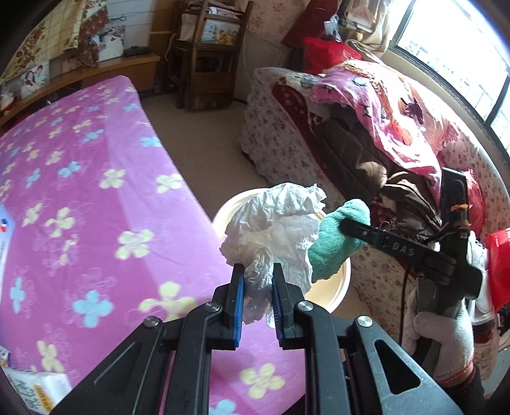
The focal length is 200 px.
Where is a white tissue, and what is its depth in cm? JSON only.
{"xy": [277, 226], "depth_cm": 12.0}
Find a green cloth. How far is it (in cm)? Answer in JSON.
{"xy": [333, 247], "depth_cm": 20.2}
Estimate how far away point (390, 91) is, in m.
0.46
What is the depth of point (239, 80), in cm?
124.4
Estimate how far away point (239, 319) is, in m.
0.07
